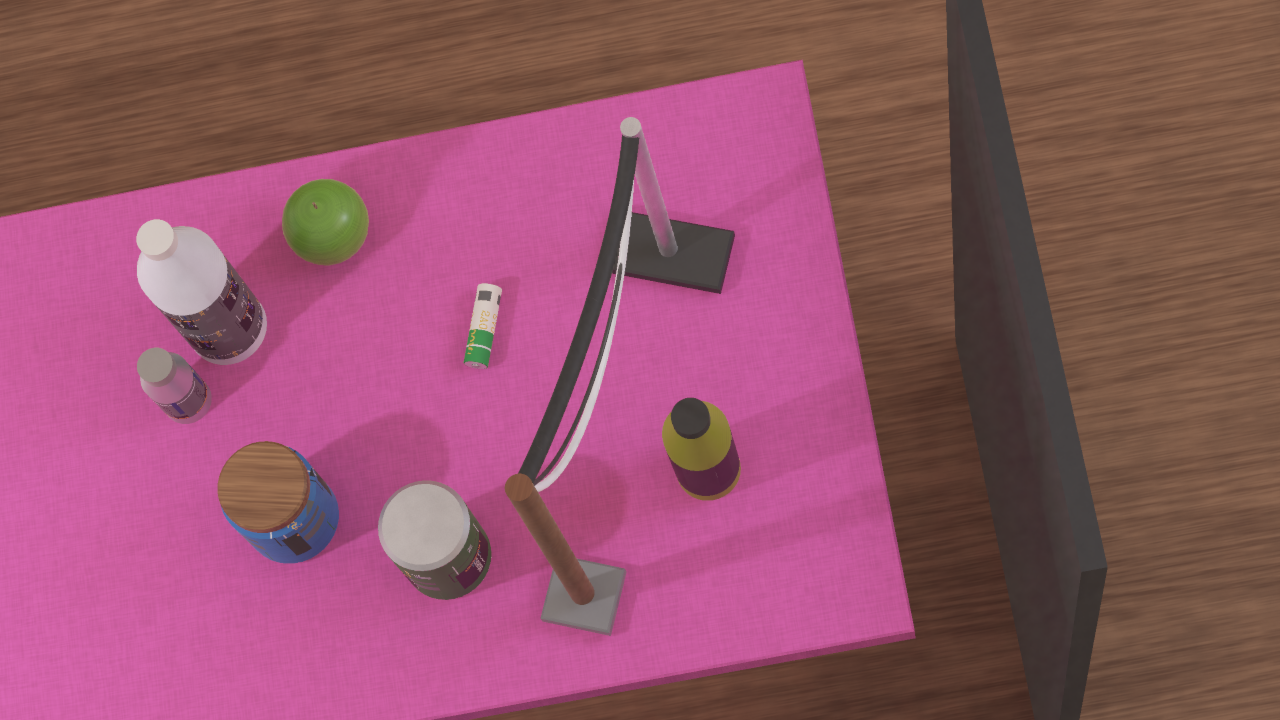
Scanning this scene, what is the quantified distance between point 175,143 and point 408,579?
1.31 m

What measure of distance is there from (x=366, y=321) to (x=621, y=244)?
315 mm

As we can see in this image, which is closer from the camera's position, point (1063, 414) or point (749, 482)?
point (1063, 414)

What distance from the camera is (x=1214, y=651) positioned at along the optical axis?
3057 mm

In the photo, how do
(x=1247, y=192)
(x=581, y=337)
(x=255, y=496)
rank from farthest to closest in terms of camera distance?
1. (x=1247, y=192)
2. (x=255, y=496)
3. (x=581, y=337)

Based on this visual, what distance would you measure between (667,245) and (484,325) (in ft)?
0.56

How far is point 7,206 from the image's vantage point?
11.161 ft

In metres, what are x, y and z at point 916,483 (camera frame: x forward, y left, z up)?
(3.157, -0.318, -0.142)

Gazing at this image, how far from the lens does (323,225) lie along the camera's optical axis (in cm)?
231.0

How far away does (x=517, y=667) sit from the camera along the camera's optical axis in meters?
2.24

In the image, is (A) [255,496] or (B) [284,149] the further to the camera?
(B) [284,149]

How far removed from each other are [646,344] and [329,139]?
1.16m

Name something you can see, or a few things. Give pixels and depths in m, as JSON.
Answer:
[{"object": "jar", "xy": [277, 502], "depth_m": 2.192}]

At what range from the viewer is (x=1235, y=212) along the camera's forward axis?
3212mm

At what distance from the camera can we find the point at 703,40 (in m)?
3.36

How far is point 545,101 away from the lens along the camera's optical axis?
11.023ft

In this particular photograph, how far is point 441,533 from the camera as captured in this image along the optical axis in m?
2.17

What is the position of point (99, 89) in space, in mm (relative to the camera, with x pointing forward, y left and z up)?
(3437, 677, 339)
